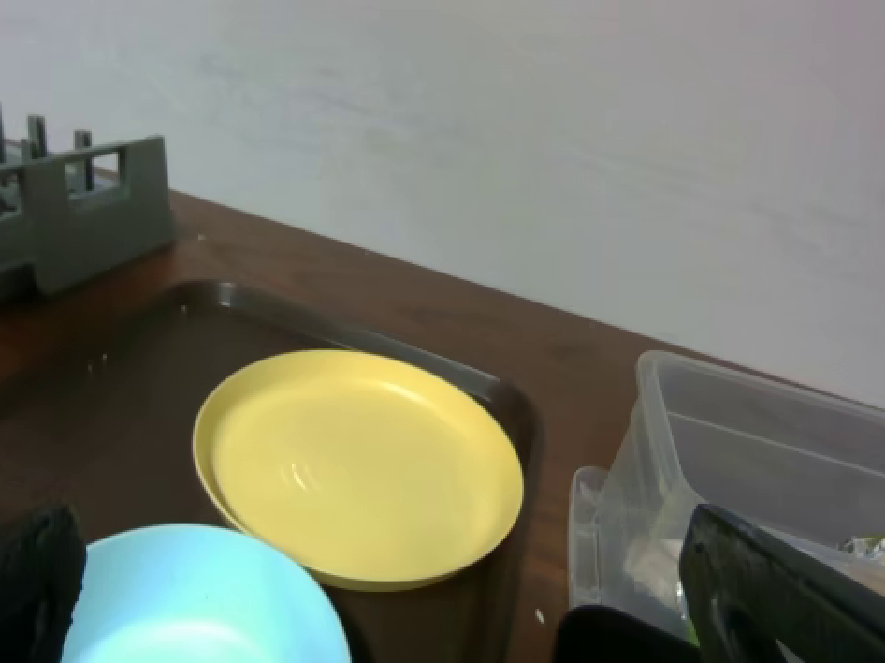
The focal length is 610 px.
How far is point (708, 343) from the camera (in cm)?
57.3
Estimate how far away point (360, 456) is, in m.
0.360
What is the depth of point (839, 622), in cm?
6.1
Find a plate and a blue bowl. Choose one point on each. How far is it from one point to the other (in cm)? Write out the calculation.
Plate: at (362, 469), depth ≈ 35.1 cm
Blue bowl: at (199, 602), depth ≈ 24.3 cm
Offset across the image ≈ 7.0 cm
Depth offset = 35.1 - 24.3 = 10.8 cm
Total distance = √(offset across the image² + depth offset²) = √(7.0² + 10.8²) = 12.9 cm
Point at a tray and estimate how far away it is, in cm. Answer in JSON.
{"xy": [73, 437], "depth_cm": 33.4}
